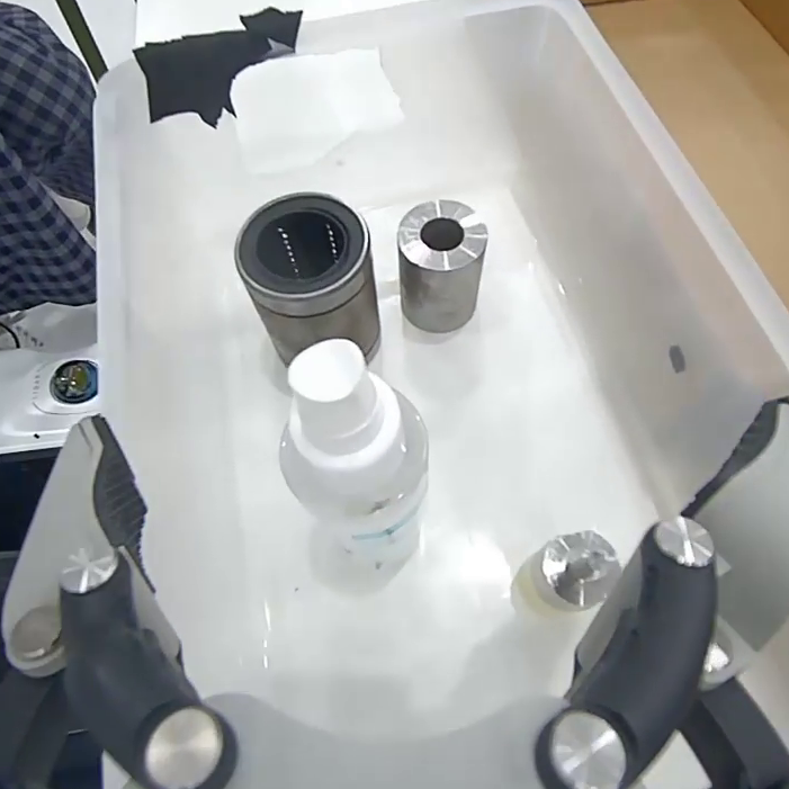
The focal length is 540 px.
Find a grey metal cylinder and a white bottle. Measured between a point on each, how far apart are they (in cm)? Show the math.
Grey metal cylinder: at (441, 236), depth ≈ 23.1 cm
White bottle: at (356, 442), depth ≈ 12.4 cm
Offset in the image plane ≈ 8.0 cm
Depth offset = 23.1 − 12.4 = 10.7 cm
Total distance = √(offset in the image plane² + depth offset²) = √(8.0² + 10.7²) = 13.4 cm
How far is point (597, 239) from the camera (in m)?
0.228
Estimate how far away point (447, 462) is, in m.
0.235
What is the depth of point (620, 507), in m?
0.223
